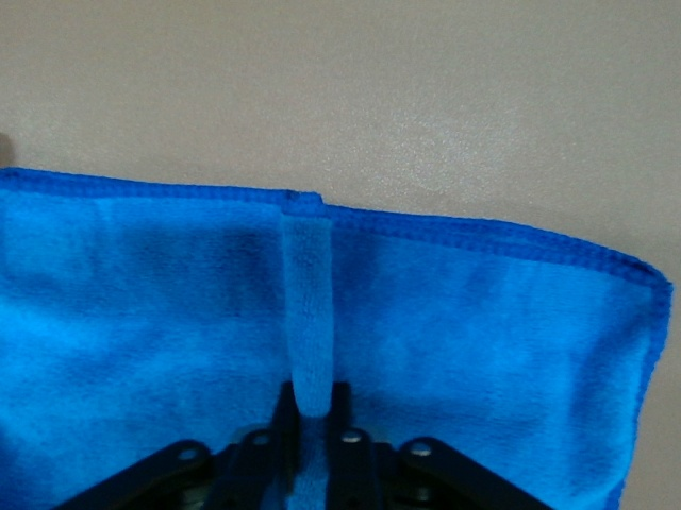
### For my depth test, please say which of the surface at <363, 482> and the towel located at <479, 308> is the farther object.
the towel located at <479, 308>

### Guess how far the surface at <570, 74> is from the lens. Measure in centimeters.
14 cm

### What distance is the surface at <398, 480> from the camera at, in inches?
4 in

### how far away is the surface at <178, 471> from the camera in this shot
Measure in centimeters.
10 cm

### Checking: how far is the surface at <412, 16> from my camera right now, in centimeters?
14 cm

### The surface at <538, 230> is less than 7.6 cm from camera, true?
no

